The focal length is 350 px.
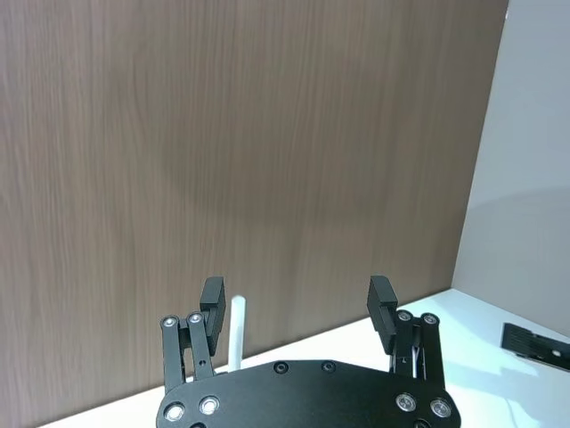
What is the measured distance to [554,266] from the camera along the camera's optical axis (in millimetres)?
604

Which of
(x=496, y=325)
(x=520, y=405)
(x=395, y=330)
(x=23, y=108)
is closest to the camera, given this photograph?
(x=395, y=330)

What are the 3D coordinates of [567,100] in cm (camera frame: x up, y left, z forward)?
(18.4, -45.1, 55.3)

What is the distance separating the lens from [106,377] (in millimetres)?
376

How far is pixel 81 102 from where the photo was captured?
304 mm

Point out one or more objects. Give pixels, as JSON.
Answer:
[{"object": "straw", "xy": [236, 329]}]

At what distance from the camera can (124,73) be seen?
317mm

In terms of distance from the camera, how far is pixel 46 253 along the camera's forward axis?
12.43 inches

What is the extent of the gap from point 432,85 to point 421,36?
0.080 metres

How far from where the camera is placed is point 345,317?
601 millimetres

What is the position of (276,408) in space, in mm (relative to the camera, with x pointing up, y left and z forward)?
(-65, 3, 118)

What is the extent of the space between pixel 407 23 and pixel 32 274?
550 mm

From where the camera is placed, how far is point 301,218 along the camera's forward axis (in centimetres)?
48.4

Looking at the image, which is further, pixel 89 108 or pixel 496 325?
pixel 496 325

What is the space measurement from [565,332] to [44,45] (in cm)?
83.6

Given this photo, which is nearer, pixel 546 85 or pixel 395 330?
pixel 395 330

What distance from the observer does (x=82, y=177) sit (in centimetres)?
31.8

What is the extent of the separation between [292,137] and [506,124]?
0.447m
